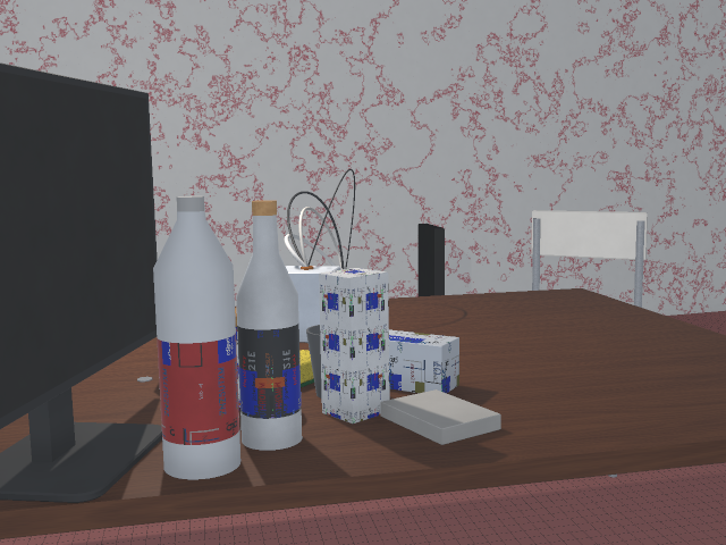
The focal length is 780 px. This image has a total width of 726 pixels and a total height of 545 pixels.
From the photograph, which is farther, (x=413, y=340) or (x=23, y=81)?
(x=413, y=340)

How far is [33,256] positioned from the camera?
842 mm

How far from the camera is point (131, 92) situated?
1091mm

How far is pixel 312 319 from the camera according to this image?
1503 mm

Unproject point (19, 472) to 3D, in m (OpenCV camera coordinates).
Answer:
(-0.382, 0.223, 0.872)

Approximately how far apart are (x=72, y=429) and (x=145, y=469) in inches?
4.61

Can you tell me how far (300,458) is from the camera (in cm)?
93.0

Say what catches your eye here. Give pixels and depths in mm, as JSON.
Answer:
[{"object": "bottle", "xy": [268, 342], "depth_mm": 937}, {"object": "monitor", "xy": [72, 275], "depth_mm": 926}, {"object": "box", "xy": [423, 361], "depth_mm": 1166}]

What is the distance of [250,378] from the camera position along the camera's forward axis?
0.949 metres

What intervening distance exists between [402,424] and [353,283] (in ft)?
0.644

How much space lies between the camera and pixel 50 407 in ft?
2.945

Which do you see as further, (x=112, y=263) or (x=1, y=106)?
(x=112, y=263)

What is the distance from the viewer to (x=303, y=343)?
1.508 m

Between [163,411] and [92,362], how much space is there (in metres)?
0.158

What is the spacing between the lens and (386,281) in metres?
1.062

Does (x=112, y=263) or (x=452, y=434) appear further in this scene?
(x=112, y=263)

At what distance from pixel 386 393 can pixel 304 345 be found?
43.2 cm

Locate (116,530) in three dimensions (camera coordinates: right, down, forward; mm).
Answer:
(-715, 748, 2273)
